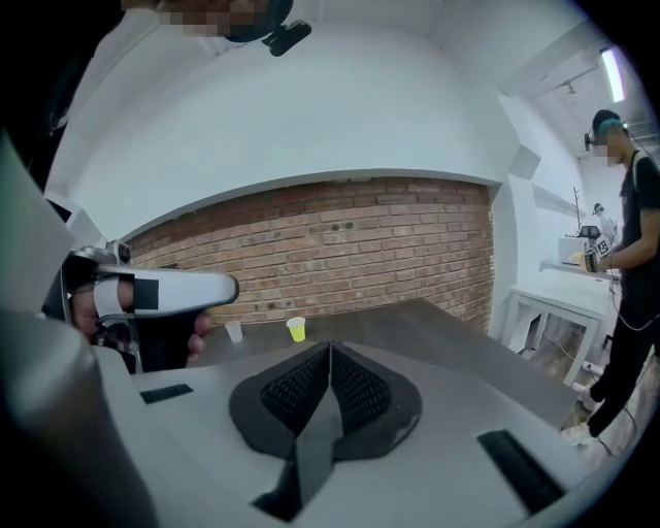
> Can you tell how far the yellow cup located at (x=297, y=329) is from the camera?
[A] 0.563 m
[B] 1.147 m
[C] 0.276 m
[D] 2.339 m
[A]
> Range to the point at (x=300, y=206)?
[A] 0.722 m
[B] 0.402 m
[A]
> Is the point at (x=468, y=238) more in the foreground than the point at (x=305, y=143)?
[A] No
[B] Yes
[A]
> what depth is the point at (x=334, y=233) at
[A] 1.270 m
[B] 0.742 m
[B]
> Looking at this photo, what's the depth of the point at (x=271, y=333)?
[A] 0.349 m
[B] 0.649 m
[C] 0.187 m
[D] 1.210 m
[B]
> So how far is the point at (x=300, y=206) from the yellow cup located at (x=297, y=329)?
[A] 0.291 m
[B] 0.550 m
[B]
